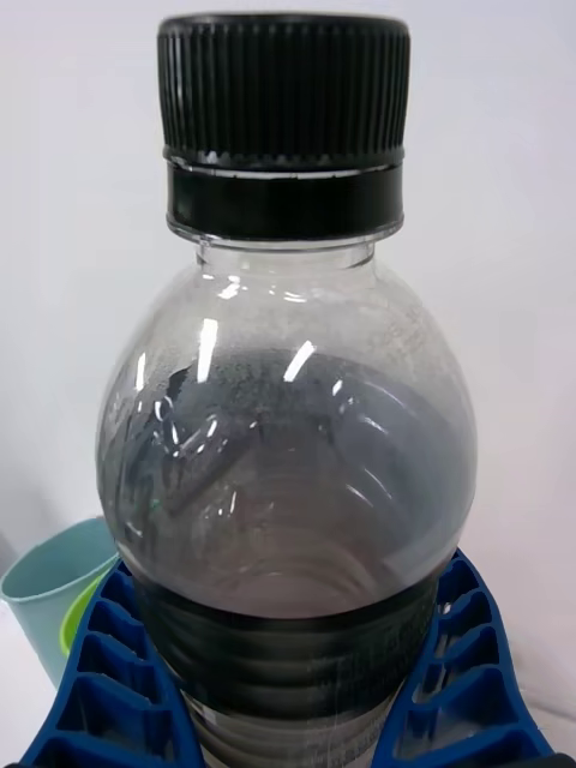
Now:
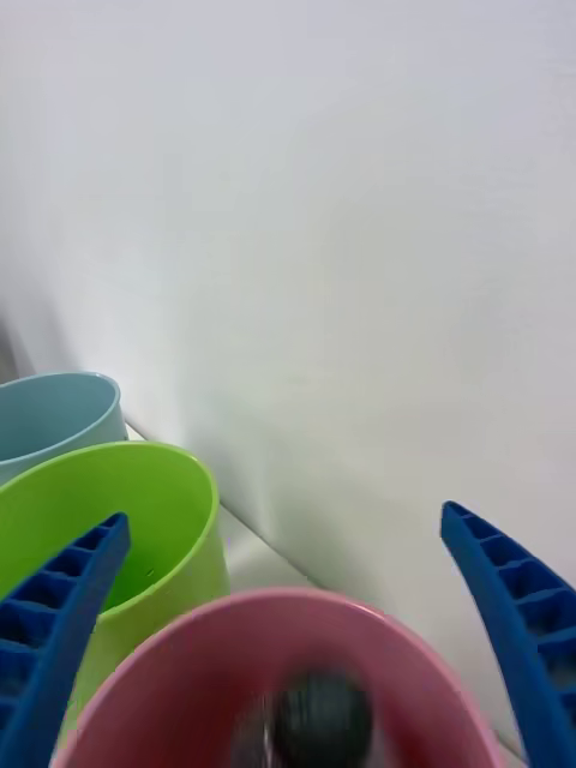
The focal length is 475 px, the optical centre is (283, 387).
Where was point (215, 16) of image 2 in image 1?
[164, 266]
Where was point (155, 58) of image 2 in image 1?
[125, 290]
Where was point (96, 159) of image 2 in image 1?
[82, 356]
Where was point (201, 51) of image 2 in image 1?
[157, 283]
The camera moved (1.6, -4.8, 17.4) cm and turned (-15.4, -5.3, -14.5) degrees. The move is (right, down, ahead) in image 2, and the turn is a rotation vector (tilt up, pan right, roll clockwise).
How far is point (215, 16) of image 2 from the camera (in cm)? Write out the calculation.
Match in image 1: (164, 266)
Lens distortion: too large to triangulate
Estimated depth ≈ 32.3 cm
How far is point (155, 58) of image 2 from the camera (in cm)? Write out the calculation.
Match in image 1: (125, 290)
Lens distortion: too large to triangulate
Estimated depth ≈ 39.2 cm
